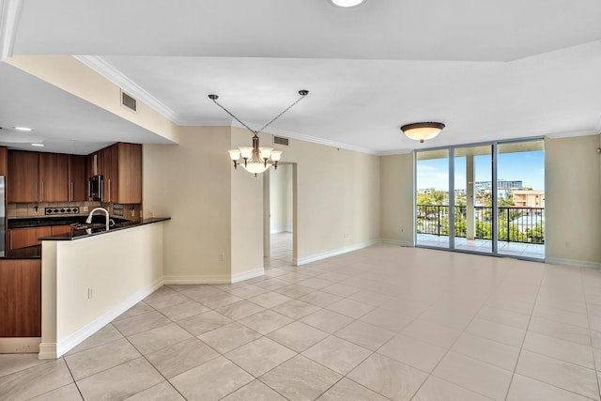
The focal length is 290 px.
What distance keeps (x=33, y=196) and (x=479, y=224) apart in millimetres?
10500

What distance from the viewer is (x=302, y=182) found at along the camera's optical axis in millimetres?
6039

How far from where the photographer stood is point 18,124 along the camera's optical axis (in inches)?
132

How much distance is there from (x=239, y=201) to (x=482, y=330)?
3740 mm

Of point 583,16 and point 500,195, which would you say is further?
point 500,195

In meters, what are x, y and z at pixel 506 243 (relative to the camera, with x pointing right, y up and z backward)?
(5.53, -1.16, -7.69)

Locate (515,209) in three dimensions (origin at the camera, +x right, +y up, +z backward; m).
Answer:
(5.41, -0.24, -7.23)

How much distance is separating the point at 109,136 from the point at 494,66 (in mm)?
4775

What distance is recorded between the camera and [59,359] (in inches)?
103

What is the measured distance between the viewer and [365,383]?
2.24m

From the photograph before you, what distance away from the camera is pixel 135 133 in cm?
383

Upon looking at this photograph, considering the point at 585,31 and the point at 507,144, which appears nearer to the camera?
the point at 585,31

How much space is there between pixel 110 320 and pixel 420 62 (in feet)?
14.3

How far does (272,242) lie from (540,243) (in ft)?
23.5

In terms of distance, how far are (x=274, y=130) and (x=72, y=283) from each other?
146 inches

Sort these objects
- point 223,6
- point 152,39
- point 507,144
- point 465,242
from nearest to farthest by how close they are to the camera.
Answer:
point 223,6 < point 152,39 < point 507,144 < point 465,242

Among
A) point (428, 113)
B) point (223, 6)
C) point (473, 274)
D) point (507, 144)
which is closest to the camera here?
point (223, 6)

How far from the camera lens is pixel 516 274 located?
17.3 feet

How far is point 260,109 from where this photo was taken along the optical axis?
408 cm

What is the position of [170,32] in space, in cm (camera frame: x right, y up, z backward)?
(-68, 88, -151)

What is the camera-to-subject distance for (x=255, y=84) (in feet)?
10.5

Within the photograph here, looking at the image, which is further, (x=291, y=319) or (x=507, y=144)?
(x=507, y=144)

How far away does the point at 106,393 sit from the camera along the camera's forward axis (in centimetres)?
213
